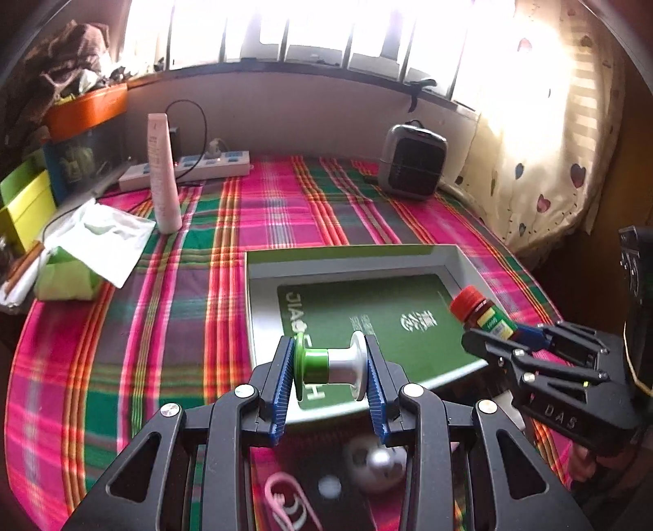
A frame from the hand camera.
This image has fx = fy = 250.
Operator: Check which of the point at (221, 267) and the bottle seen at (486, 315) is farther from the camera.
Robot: point at (221, 267)
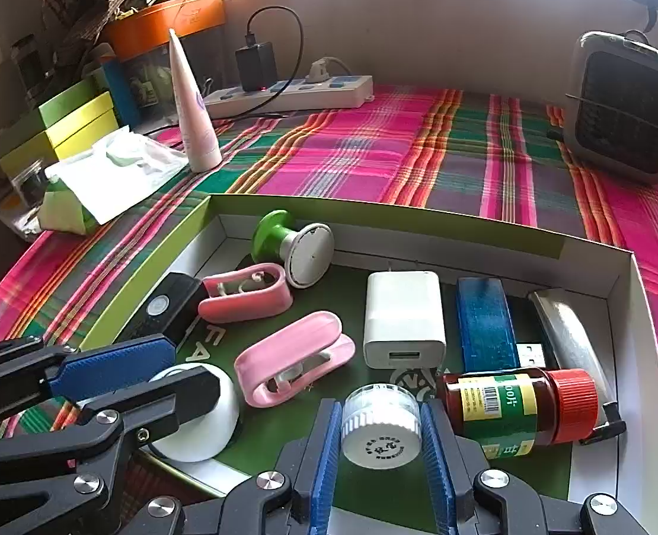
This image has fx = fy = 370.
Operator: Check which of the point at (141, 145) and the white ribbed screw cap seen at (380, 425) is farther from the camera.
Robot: point at (141, 145)
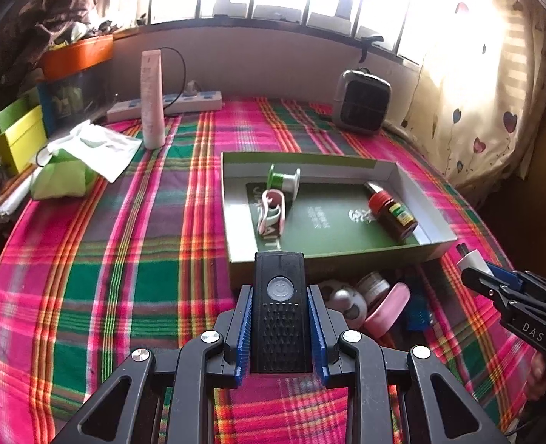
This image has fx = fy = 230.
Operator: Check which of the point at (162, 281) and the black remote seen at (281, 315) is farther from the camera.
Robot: point at (162, 281)
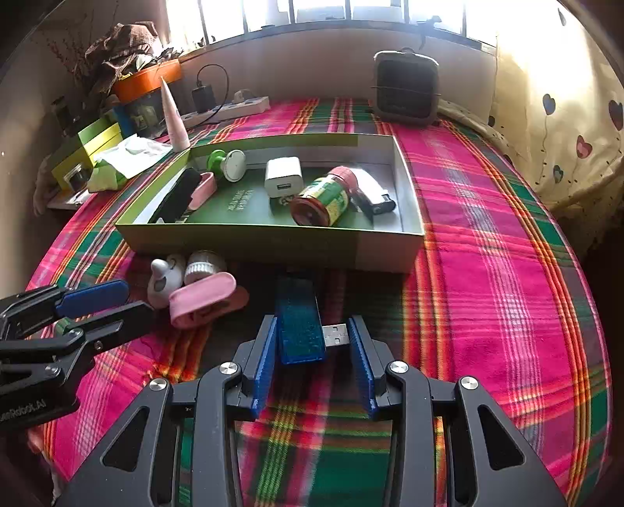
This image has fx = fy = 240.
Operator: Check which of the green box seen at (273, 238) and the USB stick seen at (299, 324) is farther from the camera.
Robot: green box
